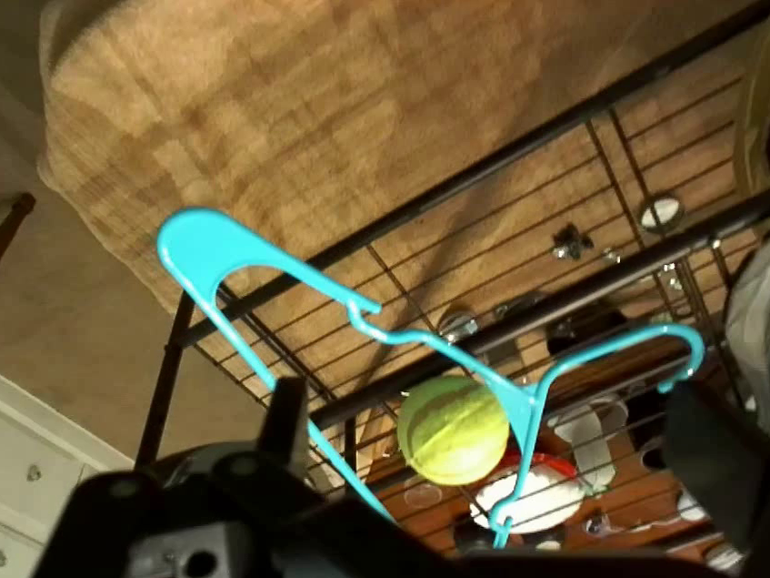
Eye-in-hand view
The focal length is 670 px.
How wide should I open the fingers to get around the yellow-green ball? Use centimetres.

6.3 cm.

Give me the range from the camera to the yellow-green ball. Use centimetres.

36.6 cm.

